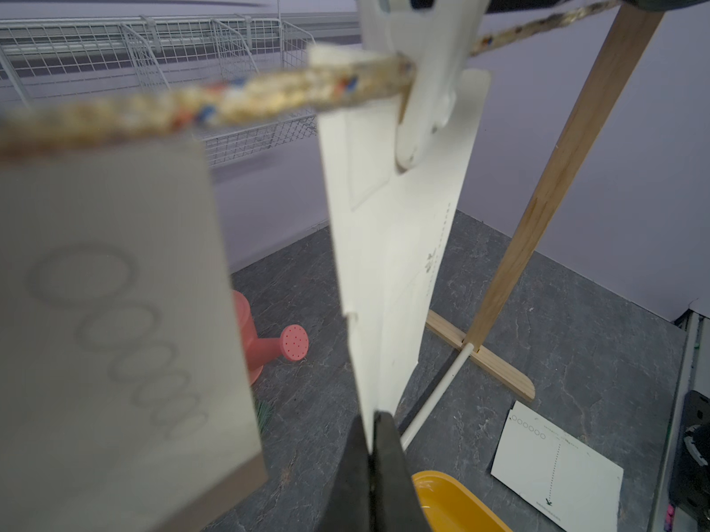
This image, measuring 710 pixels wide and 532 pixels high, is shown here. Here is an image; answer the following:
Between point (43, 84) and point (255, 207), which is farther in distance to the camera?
point (255, 207)

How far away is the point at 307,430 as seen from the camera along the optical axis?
41.6 centimetres

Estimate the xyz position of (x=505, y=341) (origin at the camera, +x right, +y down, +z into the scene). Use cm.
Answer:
(27.1, 12.6, 52.8)

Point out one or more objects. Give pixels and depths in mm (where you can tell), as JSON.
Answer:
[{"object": "string", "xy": [213, 101]}, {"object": "cream postcard", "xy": [397, 257]}, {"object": "white clothespin", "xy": [425, 91], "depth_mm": 58}]

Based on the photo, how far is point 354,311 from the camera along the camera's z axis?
0.067 meters

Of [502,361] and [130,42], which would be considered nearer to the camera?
[130,42]

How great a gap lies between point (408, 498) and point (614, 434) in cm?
54.2

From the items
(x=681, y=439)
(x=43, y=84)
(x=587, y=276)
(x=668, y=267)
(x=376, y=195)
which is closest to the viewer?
(x=376, y=195)

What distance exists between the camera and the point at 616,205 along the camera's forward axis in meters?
0.601

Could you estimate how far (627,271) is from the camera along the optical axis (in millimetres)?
638

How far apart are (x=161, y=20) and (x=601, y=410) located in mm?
794

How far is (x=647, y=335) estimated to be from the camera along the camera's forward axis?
1.782 ft

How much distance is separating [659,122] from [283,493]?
808mm

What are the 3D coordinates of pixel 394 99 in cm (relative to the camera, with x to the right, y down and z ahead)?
(0.8, -3.1, 5.8)

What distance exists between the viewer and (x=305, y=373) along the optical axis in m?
0.472

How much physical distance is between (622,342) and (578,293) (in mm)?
112

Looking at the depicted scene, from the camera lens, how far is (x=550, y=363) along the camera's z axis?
1.634 feet

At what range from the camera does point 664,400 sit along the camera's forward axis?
0.458 m
